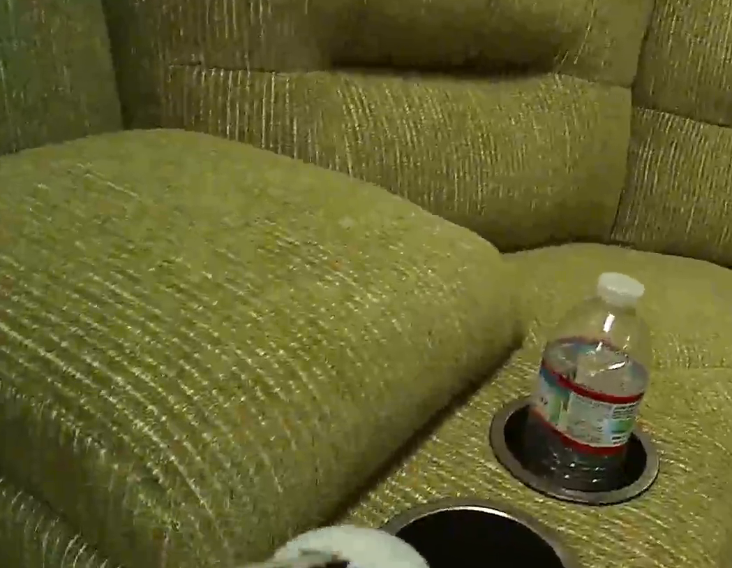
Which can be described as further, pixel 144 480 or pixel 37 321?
pixel 37 321

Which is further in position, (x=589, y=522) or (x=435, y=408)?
(x=435, y=408)

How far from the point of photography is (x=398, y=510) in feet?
1.145

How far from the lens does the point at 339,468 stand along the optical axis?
12.76 inches

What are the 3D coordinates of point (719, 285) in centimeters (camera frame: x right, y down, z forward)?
(46.2, -1.0, 83.7)

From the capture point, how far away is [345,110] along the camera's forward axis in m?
0.717

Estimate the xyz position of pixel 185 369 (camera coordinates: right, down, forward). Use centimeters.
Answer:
(-7.6, 3.4, 30.0)

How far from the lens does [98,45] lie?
656mm

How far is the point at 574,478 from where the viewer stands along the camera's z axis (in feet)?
1.234

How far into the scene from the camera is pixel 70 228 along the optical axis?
0.388 metres

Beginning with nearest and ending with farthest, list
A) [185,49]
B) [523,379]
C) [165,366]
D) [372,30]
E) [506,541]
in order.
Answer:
[165,366] < [506,541] < [523,379] < [185,49] < [372,30]

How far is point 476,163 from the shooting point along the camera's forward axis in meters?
0.782

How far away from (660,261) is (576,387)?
615 mm

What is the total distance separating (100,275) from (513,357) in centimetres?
27.4

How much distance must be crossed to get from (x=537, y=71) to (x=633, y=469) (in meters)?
0.587

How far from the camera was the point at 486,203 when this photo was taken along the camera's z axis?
0.796 meters

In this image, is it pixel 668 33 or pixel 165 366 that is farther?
pixel 668 33

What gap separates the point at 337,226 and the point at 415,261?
0.053 meters

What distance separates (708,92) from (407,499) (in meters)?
0.802

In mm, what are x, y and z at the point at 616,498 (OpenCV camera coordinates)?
(138, 121, 359)

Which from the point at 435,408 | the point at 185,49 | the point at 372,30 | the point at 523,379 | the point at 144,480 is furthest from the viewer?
the point at 372,30

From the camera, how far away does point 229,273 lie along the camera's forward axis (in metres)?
0.362

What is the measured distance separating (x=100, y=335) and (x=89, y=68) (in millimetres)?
419
